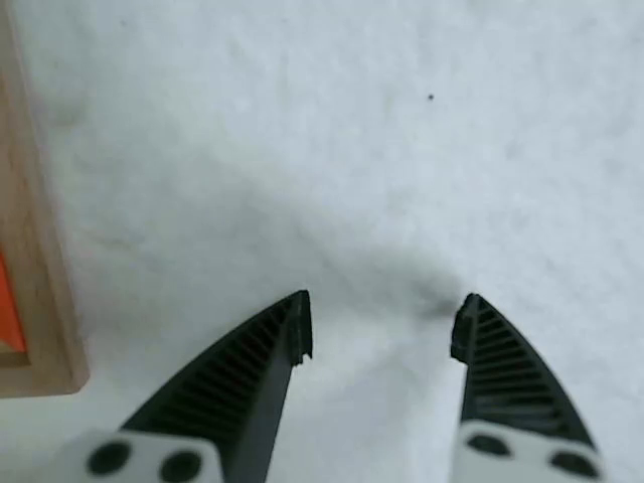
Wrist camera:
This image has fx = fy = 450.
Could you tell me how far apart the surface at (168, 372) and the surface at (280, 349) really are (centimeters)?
About 4.5 centimeters, straight-line.

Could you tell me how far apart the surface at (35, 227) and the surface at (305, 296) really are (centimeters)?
About 6.7 centimeters, straight-line.

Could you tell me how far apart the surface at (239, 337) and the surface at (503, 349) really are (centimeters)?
About 6.0 centimeters, straight-line.

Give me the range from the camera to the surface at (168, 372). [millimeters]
It's roughly 131 millimeters from the lens.

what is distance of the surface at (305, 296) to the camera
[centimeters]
I'd estimate 12.0 centimeters.

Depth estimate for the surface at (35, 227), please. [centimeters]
Approximately 10.8 centimeters.

